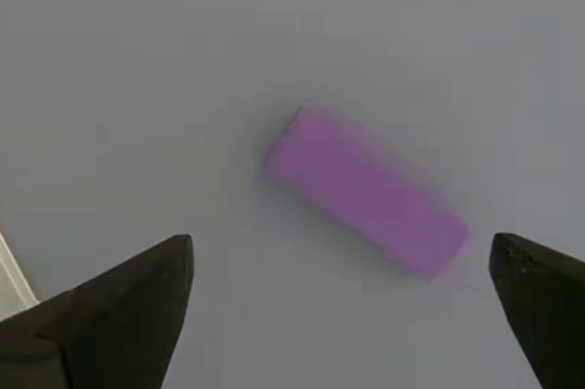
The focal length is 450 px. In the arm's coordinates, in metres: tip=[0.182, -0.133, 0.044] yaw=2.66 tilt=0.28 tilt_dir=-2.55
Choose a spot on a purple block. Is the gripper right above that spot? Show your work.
Purple block: at (366, 194)
Where the gripper would land: (308, 212)
Error right in the picture ≈ 0.019 m
Error up in the picture ≈ 0.007 m
Picture right, in the arm's axes = (cos(yaw), sin(yaw)) = (cos(2.66), sin(2.66)) = (-0.886, 0.463)
Picture up, in the arm's axes = (-sin(yaw), cos(yaw)) = (-0.463, -0.886)
Move = error right × picture right + error up × picture up = 0.019 × (-0.886, 0.463) + 0.007 × (-0.463, -0.886) = (-0.020, 0.003) m
Target = tip + move = (0.182, -0.133) + (-0.020, 0.003) = (0.162, -0.130) m
Distance to move = √((-0.020)² + 0.003²) = 0.02022 m
Lined up (within 0.02 m)? 0.02022 ≥ 0.02, so no
